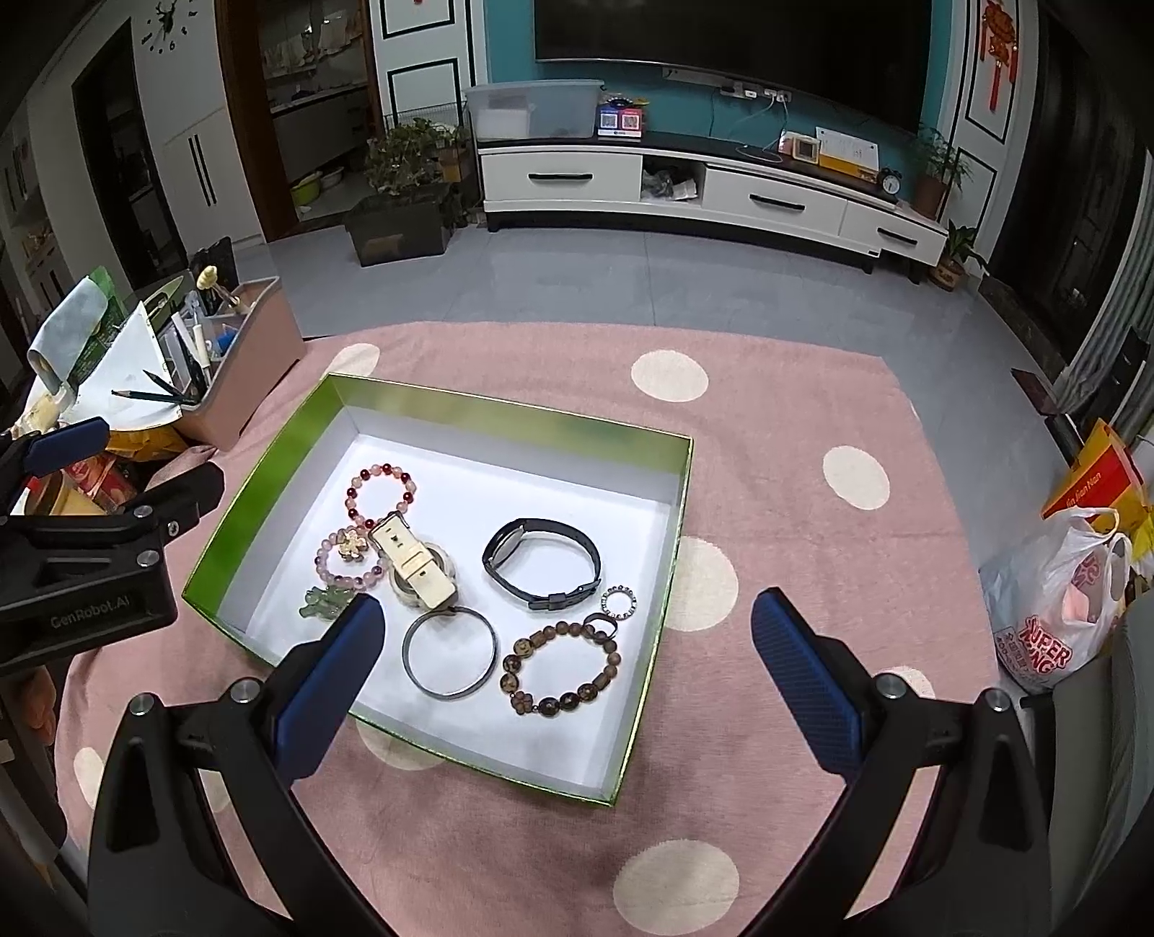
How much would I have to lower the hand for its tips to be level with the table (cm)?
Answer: 14.7
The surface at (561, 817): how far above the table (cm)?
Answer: 0.0
